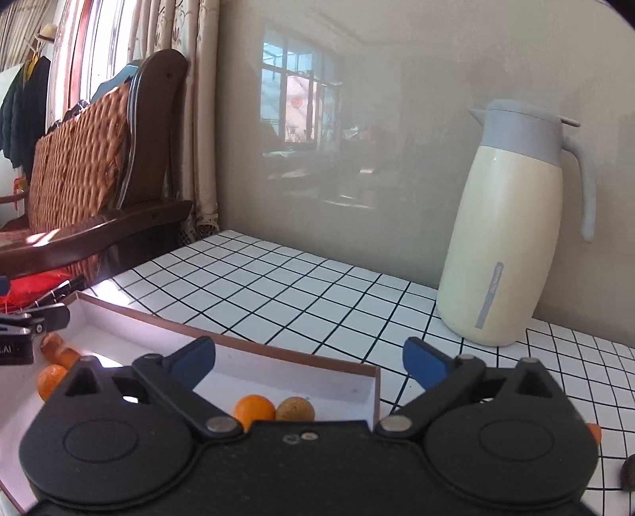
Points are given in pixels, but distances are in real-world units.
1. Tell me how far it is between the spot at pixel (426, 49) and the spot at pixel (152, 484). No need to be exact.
50 cm
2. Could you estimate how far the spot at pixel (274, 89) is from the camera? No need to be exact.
48 cm
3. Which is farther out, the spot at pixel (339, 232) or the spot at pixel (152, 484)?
the spot at pixel (339, 232)
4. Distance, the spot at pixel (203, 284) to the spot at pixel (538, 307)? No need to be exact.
51 cm
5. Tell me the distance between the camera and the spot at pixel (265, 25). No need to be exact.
43 cm
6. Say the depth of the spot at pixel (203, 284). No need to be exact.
40 cm
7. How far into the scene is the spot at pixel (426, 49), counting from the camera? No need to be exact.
32 cm
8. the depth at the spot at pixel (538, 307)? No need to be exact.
36 cm
